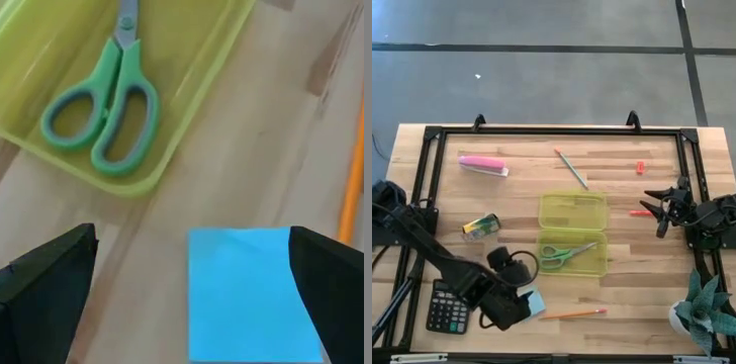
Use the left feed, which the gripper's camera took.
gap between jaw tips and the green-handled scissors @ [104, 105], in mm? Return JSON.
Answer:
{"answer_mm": 150}
